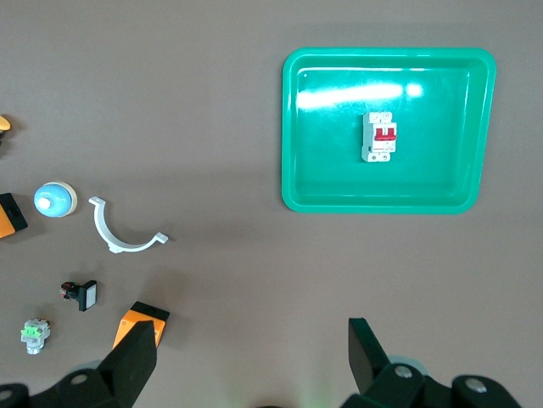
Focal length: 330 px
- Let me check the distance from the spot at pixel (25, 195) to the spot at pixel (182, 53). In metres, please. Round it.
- ~0.39m
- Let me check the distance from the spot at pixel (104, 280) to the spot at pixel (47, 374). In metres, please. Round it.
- ~0.26m
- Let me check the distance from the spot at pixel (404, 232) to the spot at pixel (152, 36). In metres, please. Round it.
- ~0.55m
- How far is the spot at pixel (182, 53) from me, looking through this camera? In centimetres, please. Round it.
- ~54cm
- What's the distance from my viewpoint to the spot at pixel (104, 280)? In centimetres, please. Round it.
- ~64cm
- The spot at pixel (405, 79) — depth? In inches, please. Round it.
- ~21in
